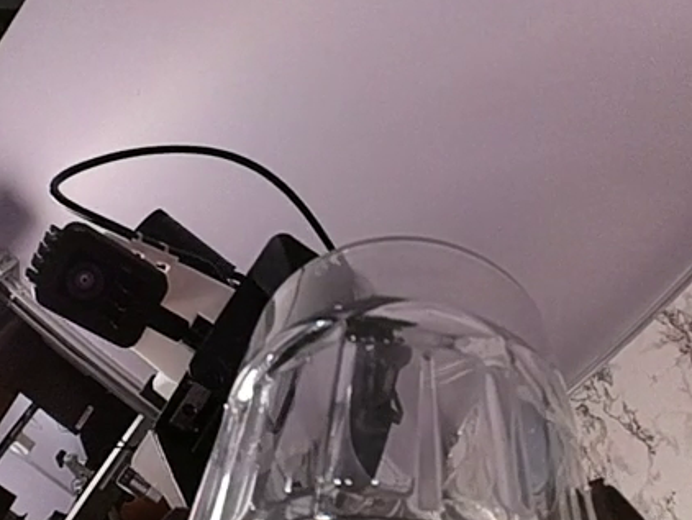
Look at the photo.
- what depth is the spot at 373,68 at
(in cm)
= 67
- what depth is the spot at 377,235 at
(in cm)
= 74
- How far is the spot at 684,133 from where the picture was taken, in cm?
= 68
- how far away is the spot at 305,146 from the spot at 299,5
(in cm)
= 18
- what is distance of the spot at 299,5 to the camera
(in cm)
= 64
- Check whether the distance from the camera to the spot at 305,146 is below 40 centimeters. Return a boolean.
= False
